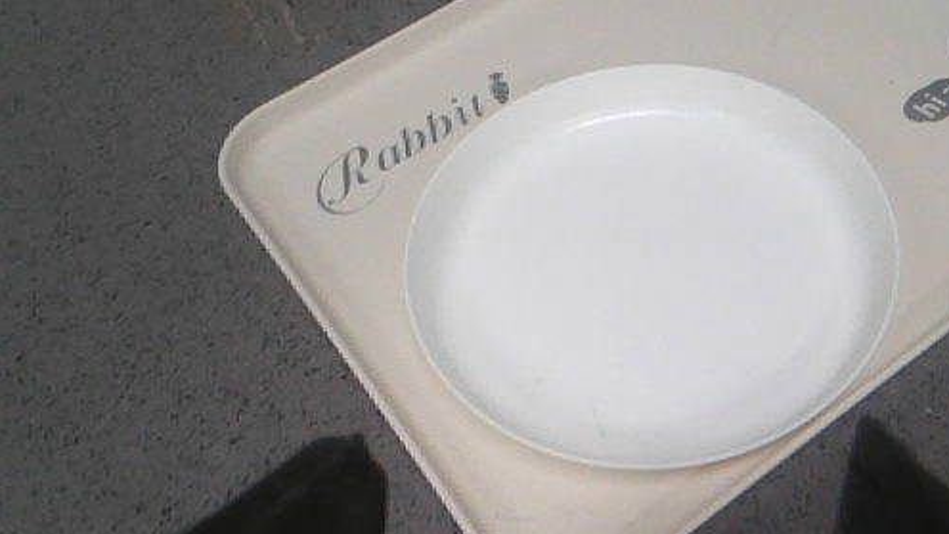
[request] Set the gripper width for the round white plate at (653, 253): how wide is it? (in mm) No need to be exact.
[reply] 181
